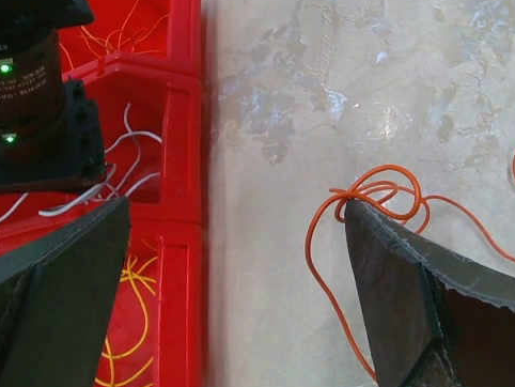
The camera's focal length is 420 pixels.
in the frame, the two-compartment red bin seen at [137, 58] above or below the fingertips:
above
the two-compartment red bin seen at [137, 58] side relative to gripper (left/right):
left
